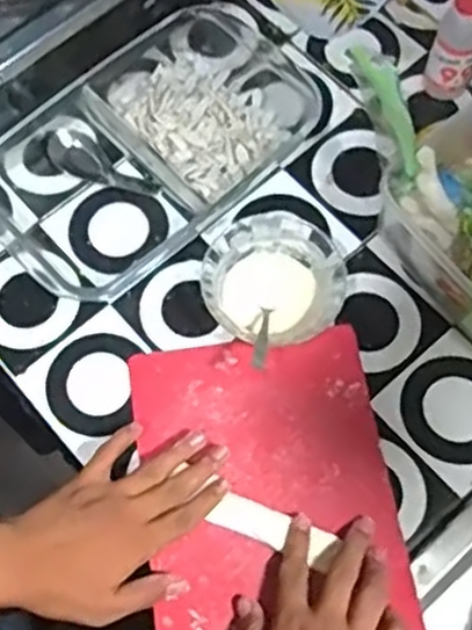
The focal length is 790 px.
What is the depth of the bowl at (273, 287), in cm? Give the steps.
Edge pixels: (199, 279), (347, 279)
Real span ~ 11.9 cm
Apparent span = 347 - 199 = 148 px
Depth = focal length * real span / apparent span = 790 * 11.9 / 148 = 63.5 cm
